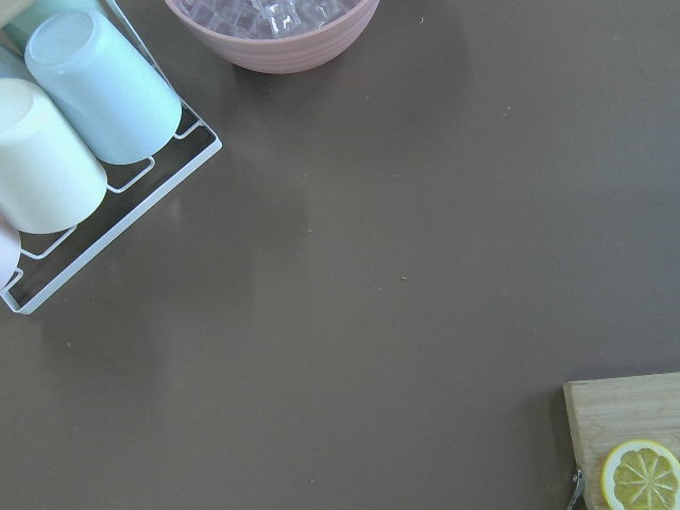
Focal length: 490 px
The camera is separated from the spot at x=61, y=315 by 418 millimeters.
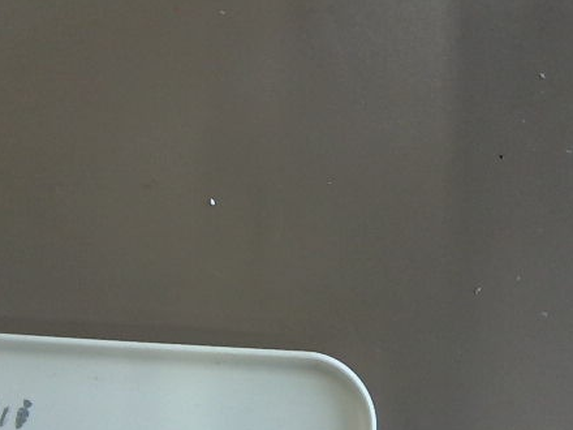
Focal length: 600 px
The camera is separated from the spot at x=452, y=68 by 306 millimeters.
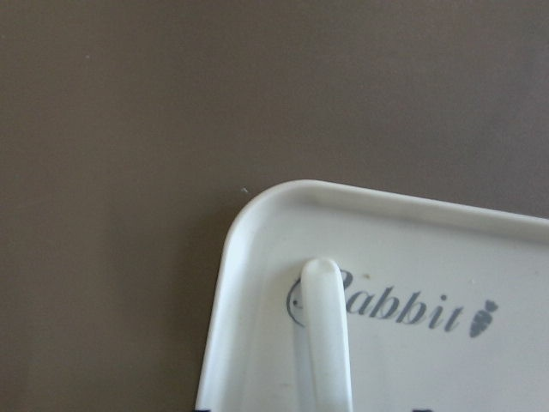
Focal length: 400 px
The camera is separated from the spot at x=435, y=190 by 173 millimeters.
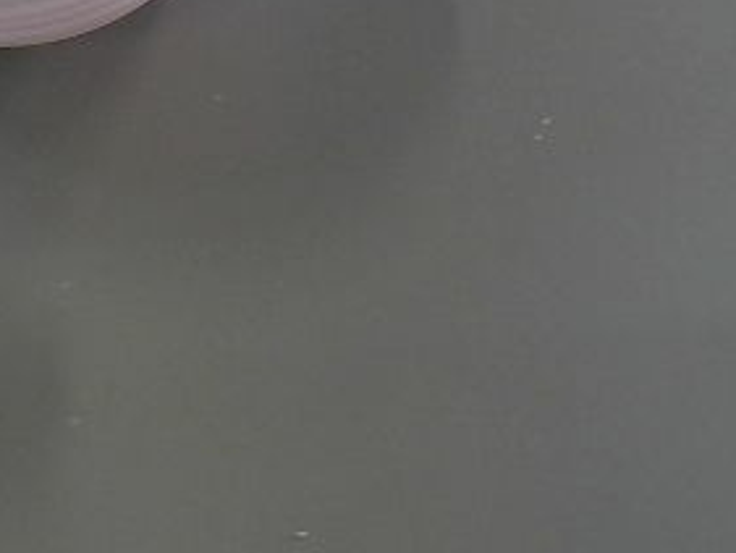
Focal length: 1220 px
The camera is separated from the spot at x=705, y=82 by 488 millimeters.
